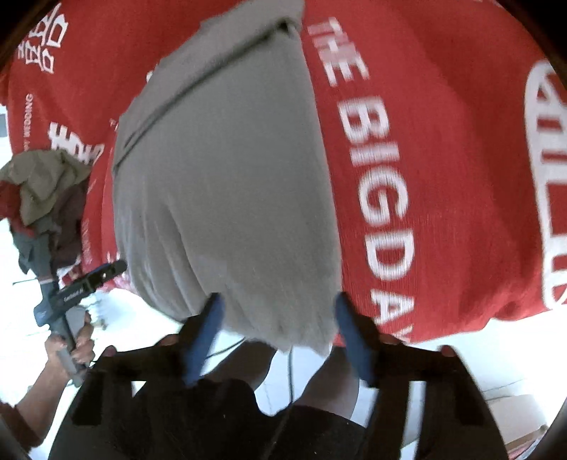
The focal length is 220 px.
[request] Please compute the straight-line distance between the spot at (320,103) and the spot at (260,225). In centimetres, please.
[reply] 10.6 centimetres.
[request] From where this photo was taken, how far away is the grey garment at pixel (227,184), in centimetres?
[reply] 17.5 centimetres.
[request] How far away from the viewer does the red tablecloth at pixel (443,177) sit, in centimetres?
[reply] 10.9 centimetres.
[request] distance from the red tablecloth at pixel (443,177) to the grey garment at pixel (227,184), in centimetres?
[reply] 16.6 centimetres.
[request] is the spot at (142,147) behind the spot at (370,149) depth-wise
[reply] Yes.
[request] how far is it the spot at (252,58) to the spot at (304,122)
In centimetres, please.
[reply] 10.3 centimetres.
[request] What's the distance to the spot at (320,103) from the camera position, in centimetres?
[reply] 13.9 centimetres.
